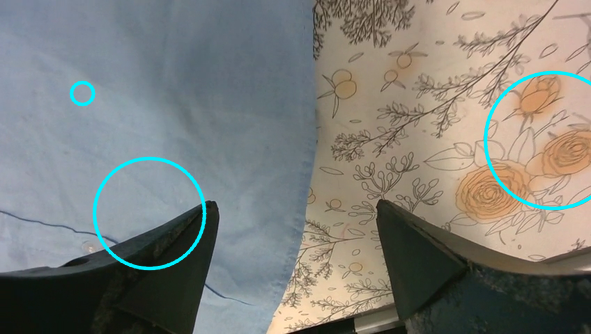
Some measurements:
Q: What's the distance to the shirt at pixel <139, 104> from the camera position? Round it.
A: It's roughly 6 inches from the lens.
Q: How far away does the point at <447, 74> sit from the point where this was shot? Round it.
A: Roughly 6 inches from the viewpoint.
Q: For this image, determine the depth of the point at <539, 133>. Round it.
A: It's 6 inches away.
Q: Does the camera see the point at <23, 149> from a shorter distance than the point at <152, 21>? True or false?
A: False
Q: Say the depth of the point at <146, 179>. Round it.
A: Roughly 7 inches.
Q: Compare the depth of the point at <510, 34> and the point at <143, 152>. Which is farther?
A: My answer is the point at <143, 152>.
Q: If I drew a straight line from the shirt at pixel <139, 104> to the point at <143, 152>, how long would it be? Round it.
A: It's about 1 inch.
